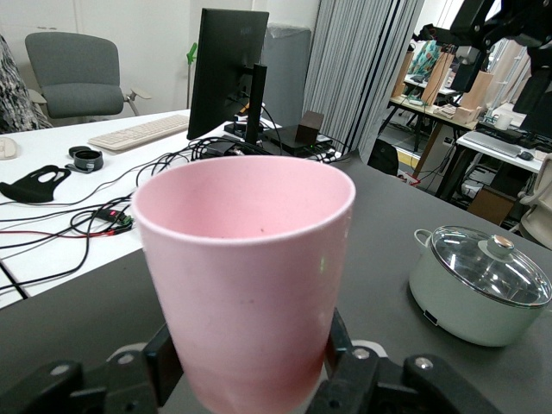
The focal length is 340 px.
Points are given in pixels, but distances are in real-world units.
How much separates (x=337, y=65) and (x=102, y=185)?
44.37 inches

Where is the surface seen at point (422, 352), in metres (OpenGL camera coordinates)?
(0.275, -0.272, -0.636)

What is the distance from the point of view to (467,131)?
2.412 meters

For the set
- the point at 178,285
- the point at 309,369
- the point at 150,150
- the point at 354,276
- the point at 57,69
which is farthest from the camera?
the point at 57,69

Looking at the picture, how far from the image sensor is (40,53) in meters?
1.661

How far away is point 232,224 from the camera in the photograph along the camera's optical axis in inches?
5.52

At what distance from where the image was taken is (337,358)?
12.2 cm

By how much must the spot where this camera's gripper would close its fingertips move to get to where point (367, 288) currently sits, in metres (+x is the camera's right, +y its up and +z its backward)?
(0.212, -0.114, -0.592)

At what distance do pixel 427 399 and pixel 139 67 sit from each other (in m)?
2.621

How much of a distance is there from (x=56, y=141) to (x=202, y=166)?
1141mm

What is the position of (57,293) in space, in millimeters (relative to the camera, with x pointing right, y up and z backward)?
(-392, -147, -586)

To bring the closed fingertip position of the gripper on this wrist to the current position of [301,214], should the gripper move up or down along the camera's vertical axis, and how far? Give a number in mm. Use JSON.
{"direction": "up", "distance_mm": 61}

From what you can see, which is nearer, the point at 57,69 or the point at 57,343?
the point at 57,343

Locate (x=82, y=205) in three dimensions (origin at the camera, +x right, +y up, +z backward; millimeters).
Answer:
(-474, 12, -801)

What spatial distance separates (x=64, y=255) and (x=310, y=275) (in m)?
0.725

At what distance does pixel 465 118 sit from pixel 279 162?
8.997 ft

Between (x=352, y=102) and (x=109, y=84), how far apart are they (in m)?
1.431

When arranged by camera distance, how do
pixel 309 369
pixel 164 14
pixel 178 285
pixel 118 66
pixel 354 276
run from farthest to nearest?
pixel 164 14, pixel 118 66, pixel 354 276, pixel 309 369, pixel 178 285

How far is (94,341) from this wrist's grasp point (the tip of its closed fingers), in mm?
483

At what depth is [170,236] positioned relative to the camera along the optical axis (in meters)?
0.082

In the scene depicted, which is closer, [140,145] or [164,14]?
[140,145]

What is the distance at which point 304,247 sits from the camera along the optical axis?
0.280 feet

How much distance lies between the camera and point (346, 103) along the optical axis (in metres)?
1.480

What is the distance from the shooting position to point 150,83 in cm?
240.1

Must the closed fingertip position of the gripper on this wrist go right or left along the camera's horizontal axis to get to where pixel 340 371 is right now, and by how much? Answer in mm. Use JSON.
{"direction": "right", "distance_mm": 29}

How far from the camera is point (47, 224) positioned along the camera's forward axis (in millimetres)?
725
